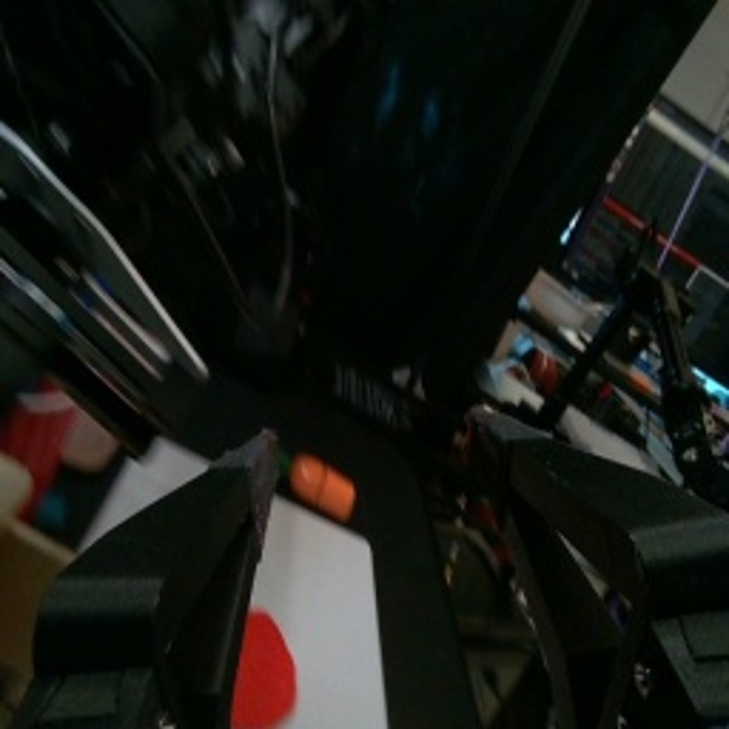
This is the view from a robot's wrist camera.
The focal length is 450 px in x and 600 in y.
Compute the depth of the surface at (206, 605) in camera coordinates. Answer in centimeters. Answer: 10.9 cm
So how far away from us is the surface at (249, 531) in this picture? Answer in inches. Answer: 4.8 in
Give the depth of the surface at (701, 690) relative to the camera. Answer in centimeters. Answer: 6.4 cm
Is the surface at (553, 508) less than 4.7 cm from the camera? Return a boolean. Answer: false
